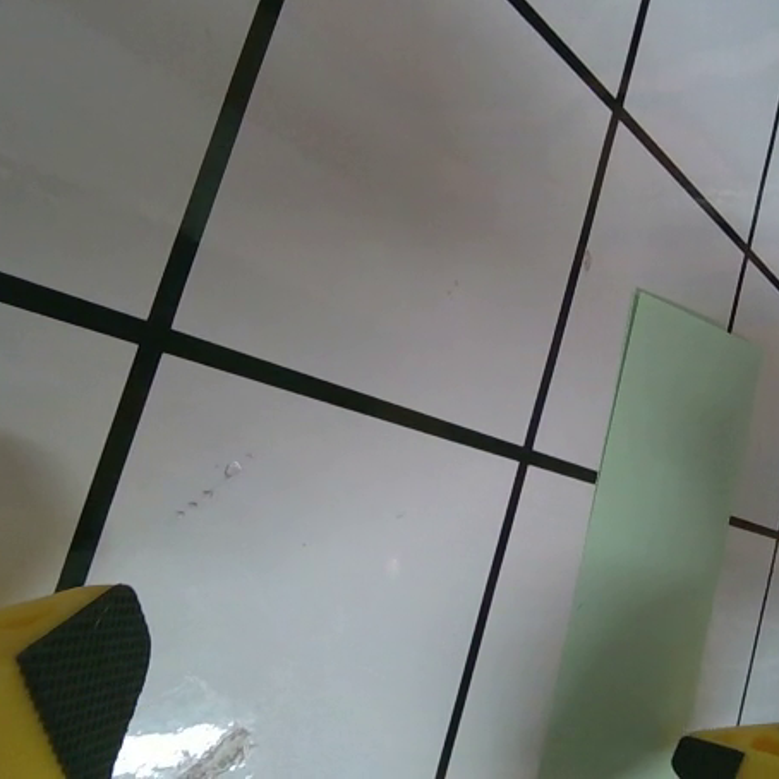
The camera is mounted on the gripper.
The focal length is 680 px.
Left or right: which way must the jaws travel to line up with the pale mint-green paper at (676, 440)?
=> Right, judging by the image.
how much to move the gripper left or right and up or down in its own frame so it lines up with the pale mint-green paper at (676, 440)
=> Move the gripper 7.2 cm to the right and 5.4 cm down.
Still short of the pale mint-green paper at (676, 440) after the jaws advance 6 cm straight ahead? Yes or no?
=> Yes
